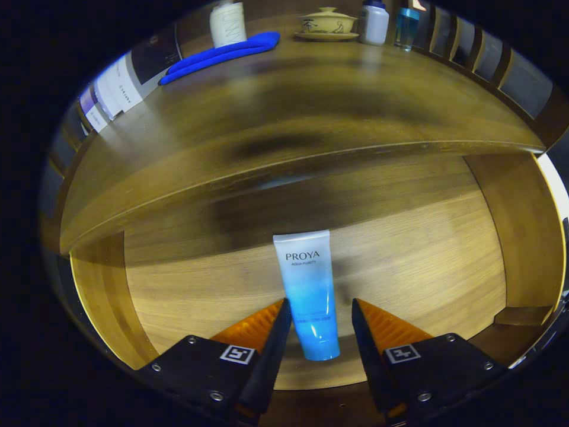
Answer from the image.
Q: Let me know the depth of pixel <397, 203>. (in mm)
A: 158 millimetres
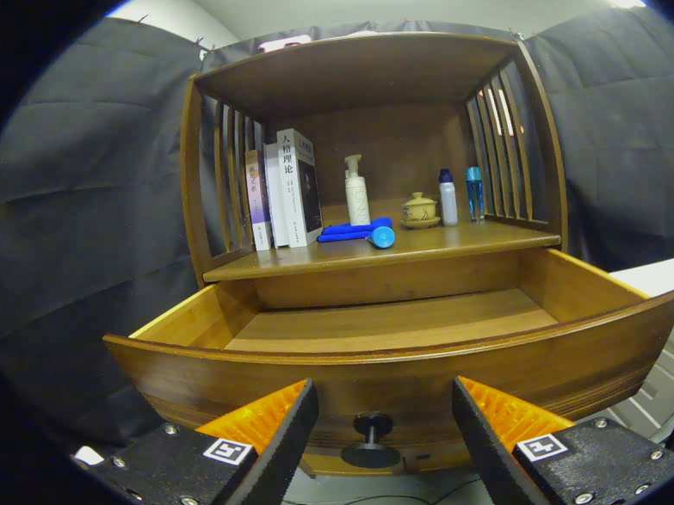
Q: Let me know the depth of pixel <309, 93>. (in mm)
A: 508 millimetres
